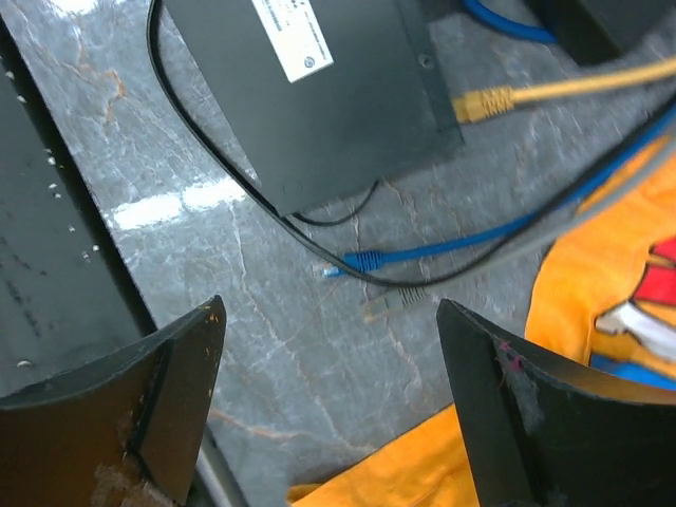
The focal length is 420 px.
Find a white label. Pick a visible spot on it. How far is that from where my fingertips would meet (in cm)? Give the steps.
Where the fingertips would meet: at (330, 312), depth ≈ 14.9 cm
White label: at (289, 20), depth ≈ 17.5 cm
Ahead = object depth − fingertip depth = 17.5 − 14.9 = 2.6 cm
Right of the fingertips ≈ -1.8 cm
Down from the fingertips ≈ -12.0 cm
Straight-line distance = √(ahead² + right² + down²) = √(2.6² + (-1.8)² + (-12.0)²) = 12.4 cm
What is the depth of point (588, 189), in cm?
24.1
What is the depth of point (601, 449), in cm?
6.1
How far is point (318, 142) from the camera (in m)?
0.198
